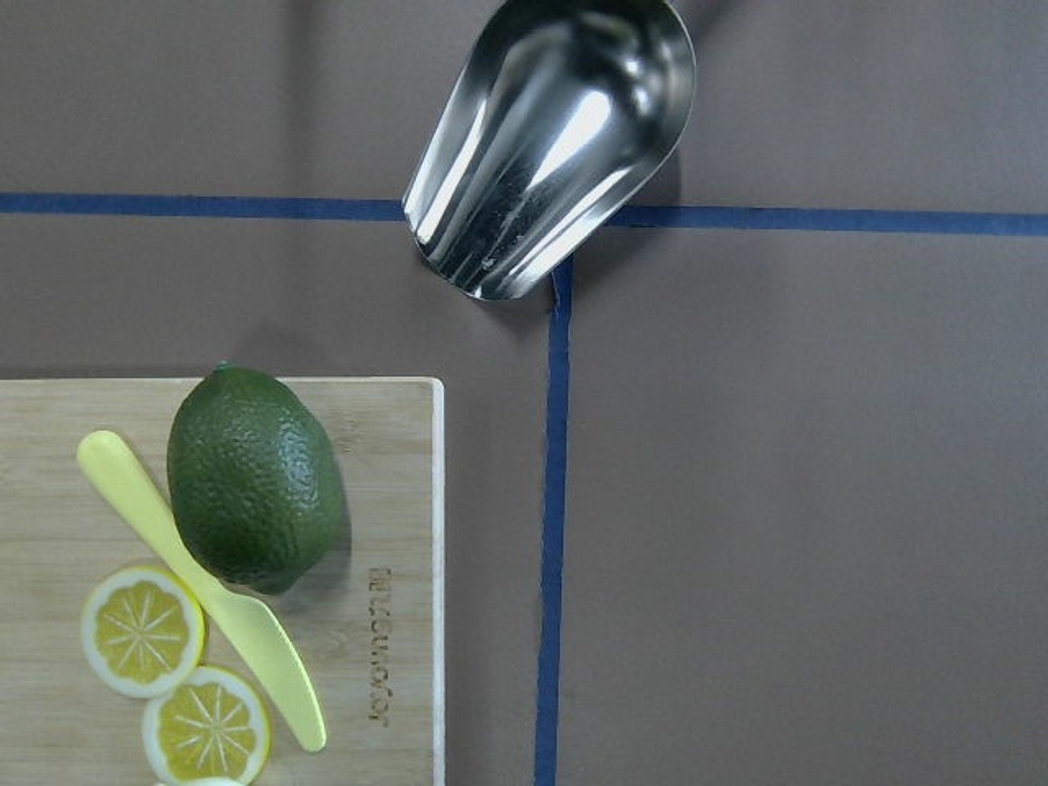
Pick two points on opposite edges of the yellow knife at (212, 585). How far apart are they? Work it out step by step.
Real size ≈ 16.8 cm
Opposite edges: (91, 434), (324, 724)
Size in pixels = √((324 - 91)² + (724 - 434)²) = 372 px
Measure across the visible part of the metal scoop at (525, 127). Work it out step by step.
Real size ≈ 9.4 cm
Opposite edges: (451, 92), (642, 184)
Size in pixels = √((642 - 451)² + (184 - 92)²) = 212 px
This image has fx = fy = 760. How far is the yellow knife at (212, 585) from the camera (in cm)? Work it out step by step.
Distance from the camera = focal length · real size / size in pixels = 760 · 16.8 / 372 = 34.3 cm
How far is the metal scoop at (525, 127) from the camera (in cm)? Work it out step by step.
Distance from the camera = focal length · real size / size in pixels = 760 · 9.4 / 212 = 33.7 cm
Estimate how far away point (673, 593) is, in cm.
35.2
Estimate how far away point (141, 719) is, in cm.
34.4
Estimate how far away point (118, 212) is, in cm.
36.8
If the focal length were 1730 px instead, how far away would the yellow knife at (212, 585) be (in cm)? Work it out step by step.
Distance from the camera = focal length · real size / size in pixels = 1730 · 16.8 / 372 = 78.1 cm
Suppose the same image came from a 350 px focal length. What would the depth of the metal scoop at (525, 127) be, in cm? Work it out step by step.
Distance from the camera = focal length · real size / size in pixels = 350 · 9.4 / 212 = 15.5 cm
